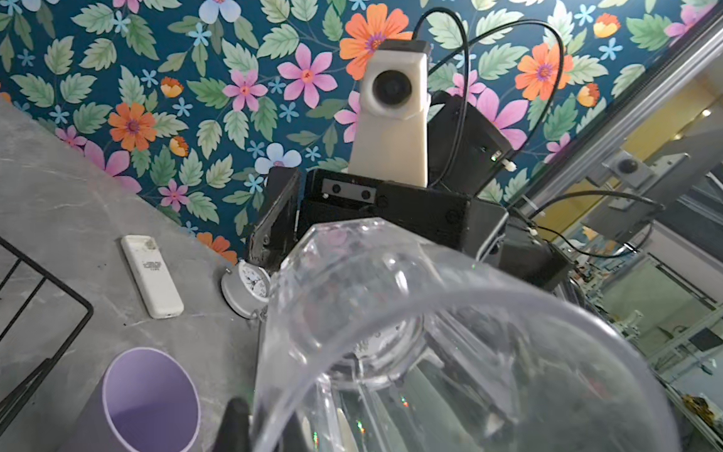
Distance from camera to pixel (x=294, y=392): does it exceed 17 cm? no
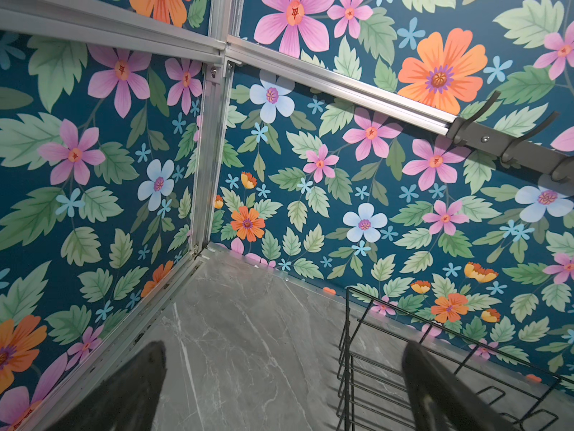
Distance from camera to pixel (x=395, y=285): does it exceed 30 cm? yes
